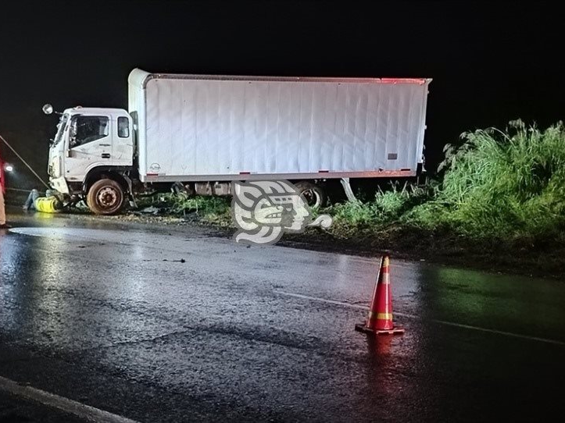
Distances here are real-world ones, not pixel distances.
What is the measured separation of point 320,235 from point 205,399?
9.46 metres

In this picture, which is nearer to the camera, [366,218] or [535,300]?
[535,300]

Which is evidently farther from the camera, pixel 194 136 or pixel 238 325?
pixel 194 136

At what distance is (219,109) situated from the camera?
17372mm

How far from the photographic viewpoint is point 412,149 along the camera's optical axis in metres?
19.1

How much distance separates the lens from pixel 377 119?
18.6m

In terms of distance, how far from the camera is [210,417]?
4866mm

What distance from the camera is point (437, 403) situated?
5217 millimetres

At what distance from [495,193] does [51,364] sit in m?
11.5

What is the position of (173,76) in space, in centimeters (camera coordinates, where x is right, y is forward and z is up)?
(-264, 1690, 327)

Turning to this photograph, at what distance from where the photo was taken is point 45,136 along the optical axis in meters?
28.4

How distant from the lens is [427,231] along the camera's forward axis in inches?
549

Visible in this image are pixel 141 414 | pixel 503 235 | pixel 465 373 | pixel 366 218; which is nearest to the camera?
pixel 141 414

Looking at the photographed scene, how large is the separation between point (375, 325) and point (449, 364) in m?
1.08

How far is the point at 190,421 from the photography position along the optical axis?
4.78 metres

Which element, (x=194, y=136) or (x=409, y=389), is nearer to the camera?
(x=409, y=389)

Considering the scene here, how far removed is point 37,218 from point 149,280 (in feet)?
26.3

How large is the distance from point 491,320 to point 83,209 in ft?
44.2

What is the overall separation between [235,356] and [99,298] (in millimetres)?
2728

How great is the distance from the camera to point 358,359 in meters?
6.25

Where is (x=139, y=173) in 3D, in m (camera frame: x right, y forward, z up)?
(-3.61, 17.68, 0.96)

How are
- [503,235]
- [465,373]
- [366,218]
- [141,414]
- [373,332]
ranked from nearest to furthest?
1. [141,414]
2. [465,373]
3. [373,332]
4. [503,235]
5. [366,218]

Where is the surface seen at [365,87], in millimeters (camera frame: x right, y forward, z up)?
(2172, 18363, 3268)
